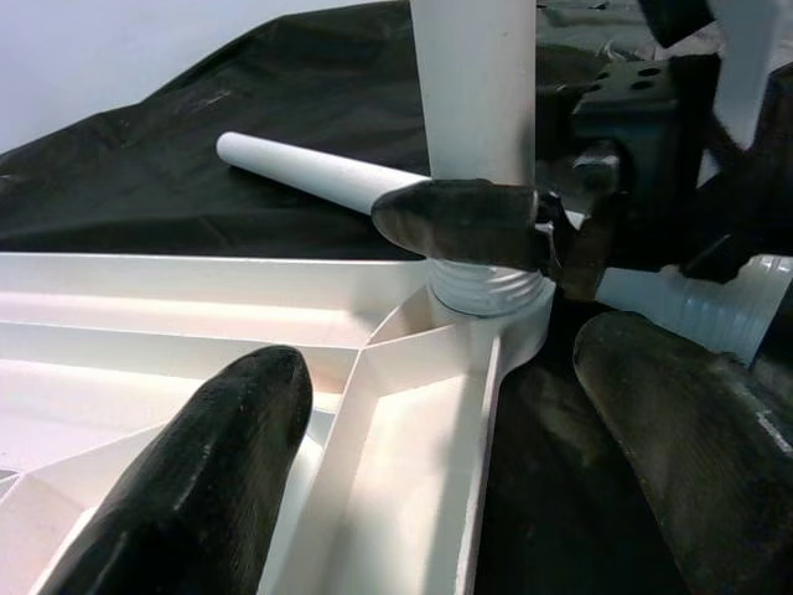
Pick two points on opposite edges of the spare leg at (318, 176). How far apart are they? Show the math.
Actual size ≈ 2.7 cm
Edge pixels: (314, 195), (324, 152)
Size in the image = √((324 - 314)² + (195 - 152)²) = 44 px
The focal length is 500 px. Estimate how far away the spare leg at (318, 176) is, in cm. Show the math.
Distance = focal length × actual size / size in the image = 500 × 2.7 / 44 = 30.7 cm
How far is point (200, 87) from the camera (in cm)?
47.6
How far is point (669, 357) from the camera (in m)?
0.077
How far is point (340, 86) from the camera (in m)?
0.451
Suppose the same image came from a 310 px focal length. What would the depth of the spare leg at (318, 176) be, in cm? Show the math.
Distance = focal length × actual size / size in the image = 310 × 2.7 / 44 = 19.0 cm
